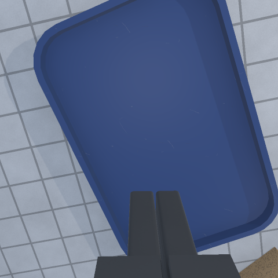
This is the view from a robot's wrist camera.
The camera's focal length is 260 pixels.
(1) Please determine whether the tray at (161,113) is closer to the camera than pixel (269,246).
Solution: yes
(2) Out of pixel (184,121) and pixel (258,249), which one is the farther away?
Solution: pixel (258,249)
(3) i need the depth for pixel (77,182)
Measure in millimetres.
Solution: 259
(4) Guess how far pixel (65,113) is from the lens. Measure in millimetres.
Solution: 234
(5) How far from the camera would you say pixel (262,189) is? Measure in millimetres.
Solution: 256
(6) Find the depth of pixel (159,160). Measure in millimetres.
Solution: 248
